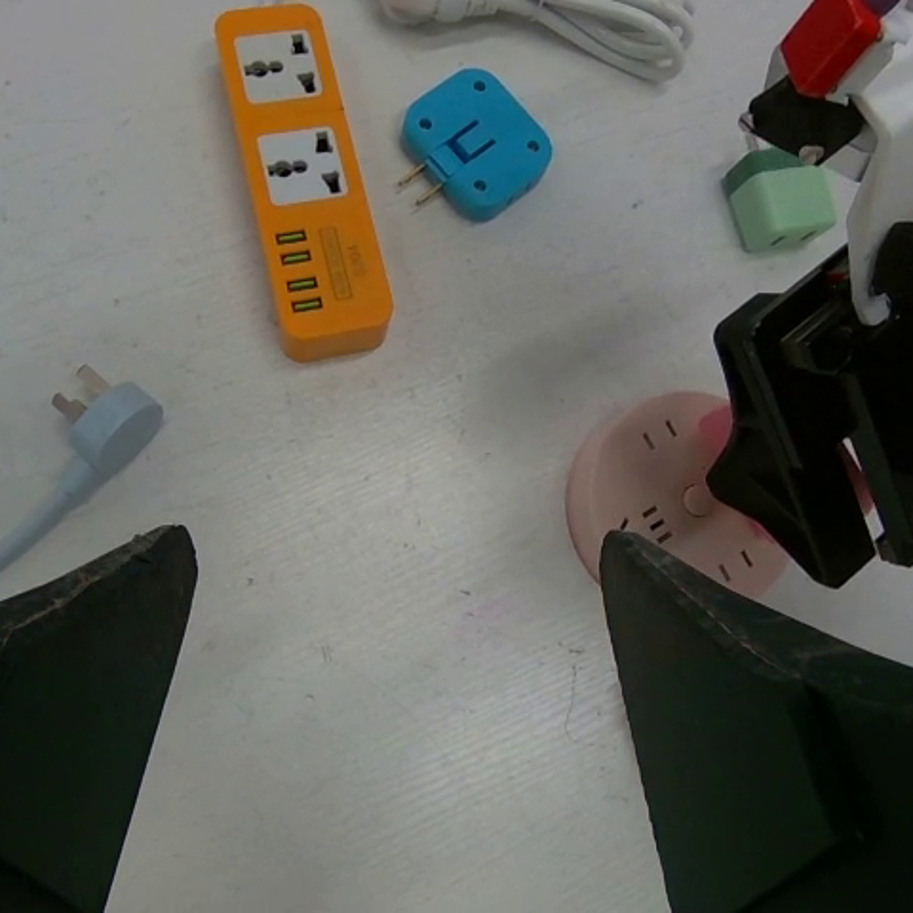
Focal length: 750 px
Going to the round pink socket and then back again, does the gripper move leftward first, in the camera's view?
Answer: No.
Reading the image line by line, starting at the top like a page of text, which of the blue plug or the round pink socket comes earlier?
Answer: The blue plug.
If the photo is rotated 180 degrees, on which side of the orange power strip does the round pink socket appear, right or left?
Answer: Left.
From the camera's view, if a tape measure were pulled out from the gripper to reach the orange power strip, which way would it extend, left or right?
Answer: Left.
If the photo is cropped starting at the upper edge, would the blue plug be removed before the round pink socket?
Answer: Yes.
